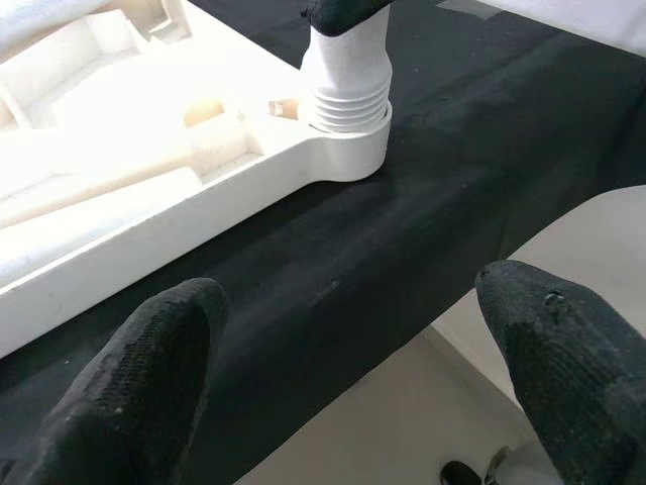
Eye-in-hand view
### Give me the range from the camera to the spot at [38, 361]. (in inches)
approximately 7.8 inches

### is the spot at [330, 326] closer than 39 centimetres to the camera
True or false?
true

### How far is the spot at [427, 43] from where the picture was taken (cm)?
approximately 38.4 centimetres

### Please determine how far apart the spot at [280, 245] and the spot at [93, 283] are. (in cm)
approximately 9.9 centimetres

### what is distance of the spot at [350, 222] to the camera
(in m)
approximately 0.250 metres

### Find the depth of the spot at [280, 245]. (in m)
approximately 0.242 metres

